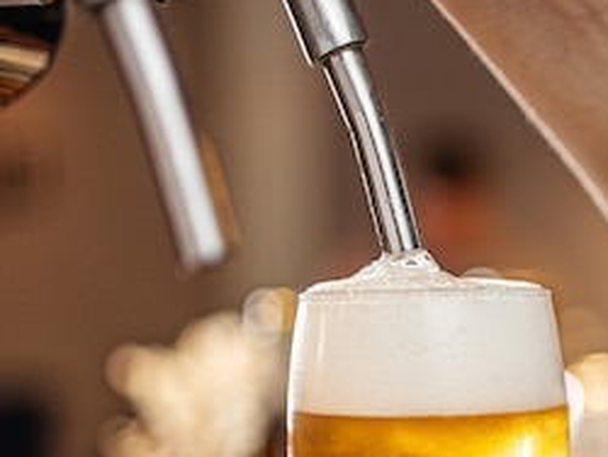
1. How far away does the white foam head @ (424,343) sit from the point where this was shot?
about 91.5 centimetres
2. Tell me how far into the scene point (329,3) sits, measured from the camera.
about 89.0 centimetres
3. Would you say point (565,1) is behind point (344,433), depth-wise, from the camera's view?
yep
